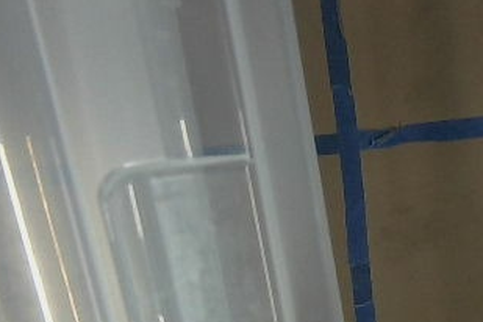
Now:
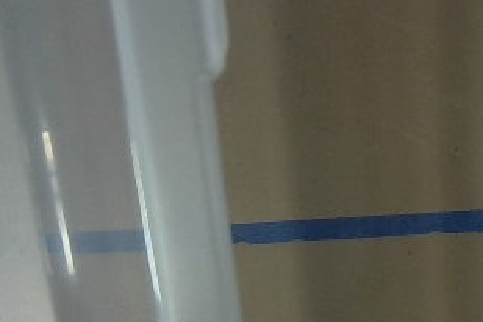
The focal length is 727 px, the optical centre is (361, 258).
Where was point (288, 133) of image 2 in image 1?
out of view
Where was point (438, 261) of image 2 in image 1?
out of view
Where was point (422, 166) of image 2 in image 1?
out of view
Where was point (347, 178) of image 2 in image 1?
out of view
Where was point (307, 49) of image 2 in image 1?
out of view
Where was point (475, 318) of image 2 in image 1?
out of view
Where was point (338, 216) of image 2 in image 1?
out of view
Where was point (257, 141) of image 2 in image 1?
out of view
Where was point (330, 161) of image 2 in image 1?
out of view
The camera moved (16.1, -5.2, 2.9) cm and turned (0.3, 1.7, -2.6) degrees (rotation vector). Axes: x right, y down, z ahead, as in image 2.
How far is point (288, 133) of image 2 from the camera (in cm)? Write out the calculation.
Same point in image 1: out of view, so can't triangulate
Depth by eye: about 31.3 cm
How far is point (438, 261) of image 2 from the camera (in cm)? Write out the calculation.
Same point in image 1: out of view, so can't triangulate
Depth by eye: about 33.0 cm
